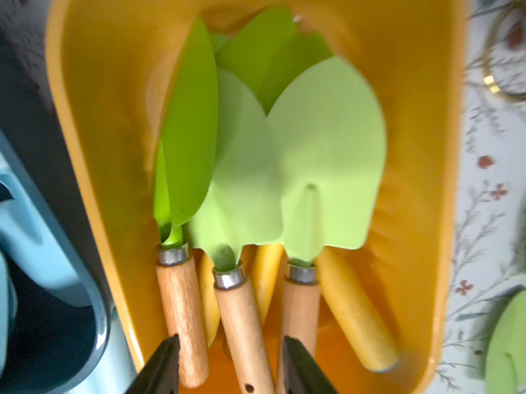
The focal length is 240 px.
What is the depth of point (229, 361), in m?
0.160
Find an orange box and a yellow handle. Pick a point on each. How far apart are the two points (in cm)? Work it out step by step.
Orange box: pixel (398, 270), depth ≈ 14.6 cm
Yellow handle: pixel (364, 328), depth ≈ 14.8 cm
Offset in the image plane ≈ 3.8 cm
Depth offset = 14.8 − 14.6 = 0.2 cm
Straight-line distance = √(offset in the image plane² + depth offset²) = √(3.8² + 0.2²) = 3.8 cm
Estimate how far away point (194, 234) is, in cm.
13.8
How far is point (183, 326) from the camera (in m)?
0.133
